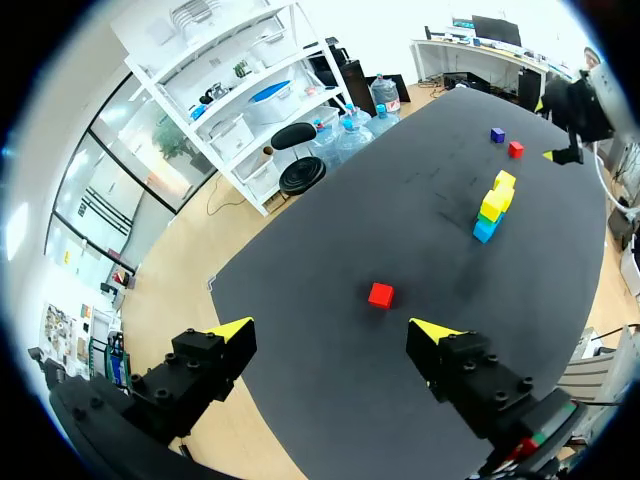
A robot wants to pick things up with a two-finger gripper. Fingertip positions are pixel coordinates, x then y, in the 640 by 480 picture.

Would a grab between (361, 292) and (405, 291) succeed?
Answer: Yes

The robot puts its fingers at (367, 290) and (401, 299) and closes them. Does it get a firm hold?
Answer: Yes

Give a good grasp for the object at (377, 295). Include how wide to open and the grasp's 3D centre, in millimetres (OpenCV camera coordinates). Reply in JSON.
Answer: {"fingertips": [[367, 294], [398, 302]], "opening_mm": 52, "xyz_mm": [83, 85, 318]}

